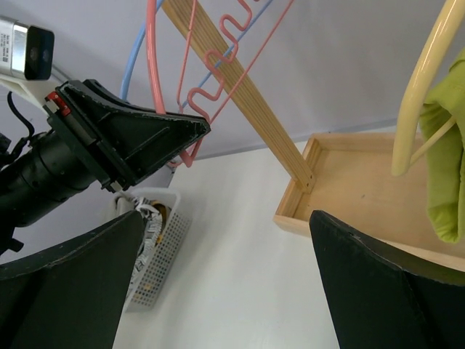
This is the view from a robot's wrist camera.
the yellow-green garment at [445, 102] left or right of hand	Right.
remaining stroke from the gripper tips to the yellow-green garment	7 centimeters.
